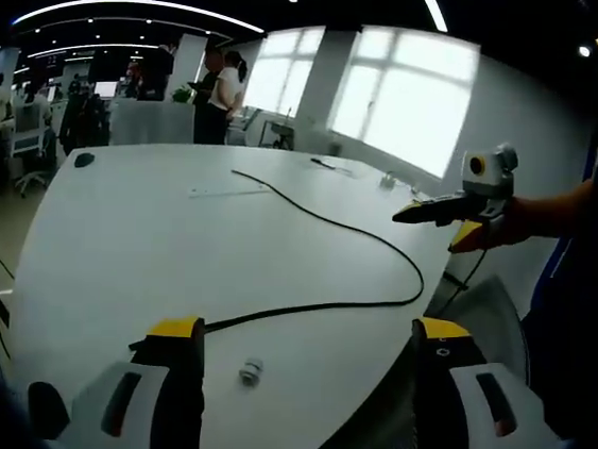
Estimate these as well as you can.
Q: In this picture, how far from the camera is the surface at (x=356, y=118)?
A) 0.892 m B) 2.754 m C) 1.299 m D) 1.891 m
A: B
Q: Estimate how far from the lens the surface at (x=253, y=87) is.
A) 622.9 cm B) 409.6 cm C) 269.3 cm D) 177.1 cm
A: B
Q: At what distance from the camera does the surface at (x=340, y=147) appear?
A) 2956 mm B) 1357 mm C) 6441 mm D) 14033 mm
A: A
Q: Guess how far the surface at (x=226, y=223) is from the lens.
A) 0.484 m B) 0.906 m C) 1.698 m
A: A
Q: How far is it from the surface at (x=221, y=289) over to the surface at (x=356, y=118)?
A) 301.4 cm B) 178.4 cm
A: A
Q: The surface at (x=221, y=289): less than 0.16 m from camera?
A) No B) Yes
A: A
